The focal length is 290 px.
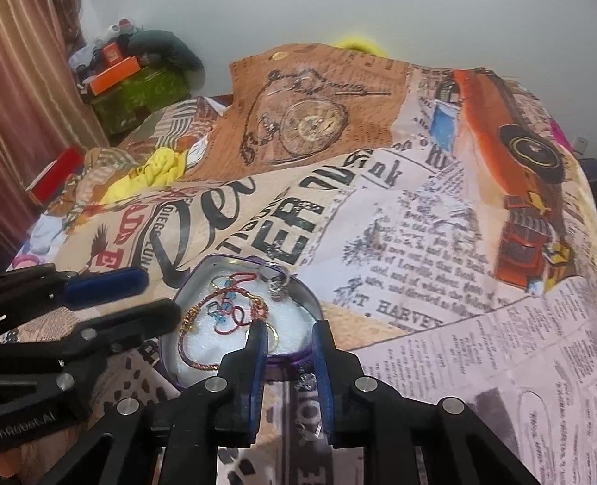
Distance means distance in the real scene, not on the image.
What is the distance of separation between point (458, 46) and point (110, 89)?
171.4 centimetres

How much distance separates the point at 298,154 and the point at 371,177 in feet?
0.760

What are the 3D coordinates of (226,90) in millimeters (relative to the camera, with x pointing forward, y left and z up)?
(1505, 420, 920)

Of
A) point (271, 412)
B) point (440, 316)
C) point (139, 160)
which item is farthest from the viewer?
point (139, 160)

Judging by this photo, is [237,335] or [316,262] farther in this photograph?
[316,262]

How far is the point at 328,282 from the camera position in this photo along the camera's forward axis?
0.702 feet

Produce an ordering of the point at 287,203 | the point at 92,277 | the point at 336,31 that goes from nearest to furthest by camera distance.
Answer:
the point at 92,277 < the point at 287,203 < the point at 336,31

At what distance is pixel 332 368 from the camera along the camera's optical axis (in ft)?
0.286

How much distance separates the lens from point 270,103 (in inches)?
20.16

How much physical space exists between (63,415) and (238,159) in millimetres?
523

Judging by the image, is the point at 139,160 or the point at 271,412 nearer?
the point at 271,412

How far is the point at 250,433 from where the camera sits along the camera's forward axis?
0.063 meters

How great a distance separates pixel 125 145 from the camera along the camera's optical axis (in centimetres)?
97.0

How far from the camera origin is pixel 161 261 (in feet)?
0.891

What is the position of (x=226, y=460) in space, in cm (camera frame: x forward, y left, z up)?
(12.2, 3.9, -12.1)

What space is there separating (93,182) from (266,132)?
631mm

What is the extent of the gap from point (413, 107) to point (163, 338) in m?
0.495

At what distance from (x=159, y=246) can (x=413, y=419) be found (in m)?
0.281

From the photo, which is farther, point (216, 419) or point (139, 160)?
point (139, 160)

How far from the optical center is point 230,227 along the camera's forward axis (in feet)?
0.960

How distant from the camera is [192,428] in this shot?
0.057 metres

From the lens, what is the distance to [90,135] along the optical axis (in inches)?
53.85

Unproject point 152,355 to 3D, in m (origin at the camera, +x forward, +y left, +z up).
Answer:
(0.187, 0.112, -0.086)
